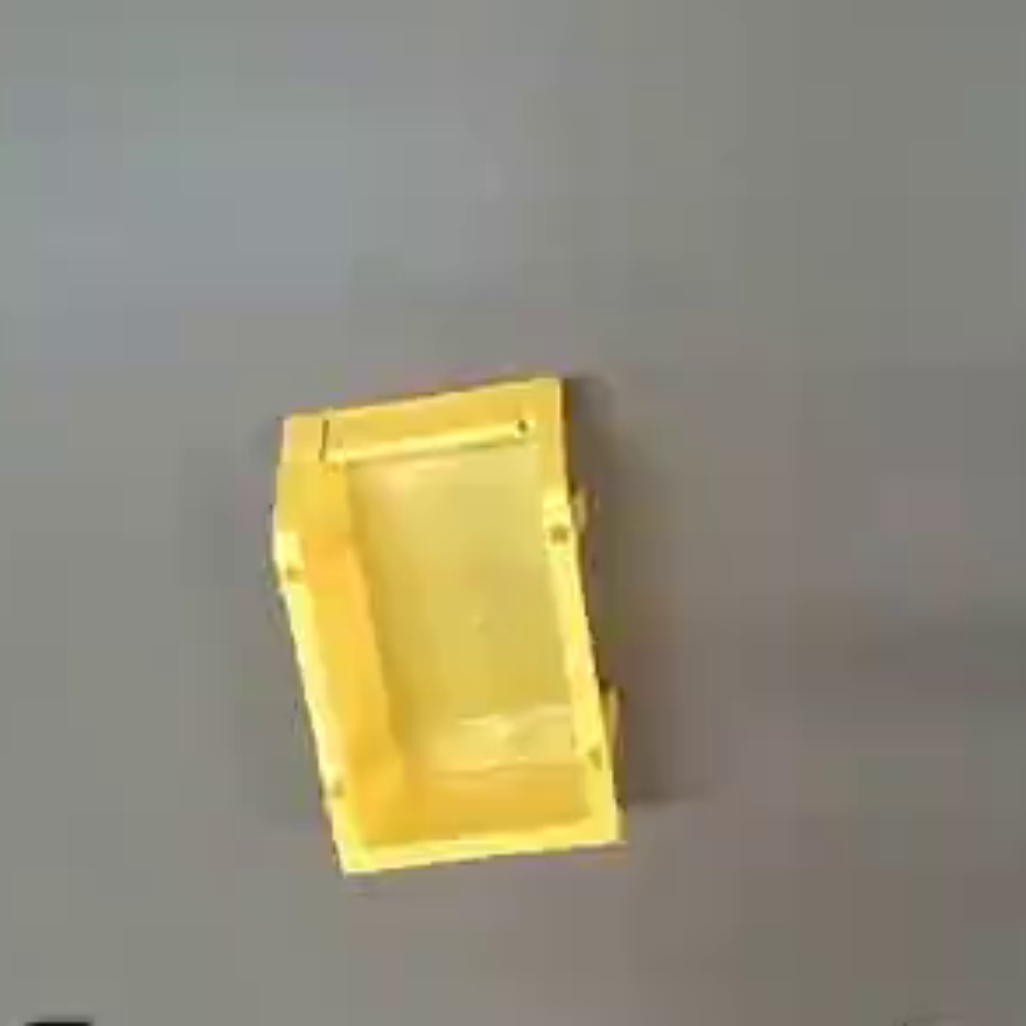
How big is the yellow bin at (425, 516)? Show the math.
True span ≈ 18.4 cm
Opposite edges: (410, 399), (473, 857)
Span in the image = √((473 - 410)² + (857 - 399)²) = 462 px
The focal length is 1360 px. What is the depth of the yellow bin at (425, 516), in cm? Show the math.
Distance = focal length × true span / span in the image = 1360 × 18.4 / 462 = 54.2 cm
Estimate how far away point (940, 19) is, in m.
0.524
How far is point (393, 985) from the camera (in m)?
0.639
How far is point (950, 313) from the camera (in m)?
0.550
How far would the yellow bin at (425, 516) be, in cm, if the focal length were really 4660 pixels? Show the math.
Distance = focal length × true span / span in the image = 4660 × 18.4 / 462 = 185.6 cm
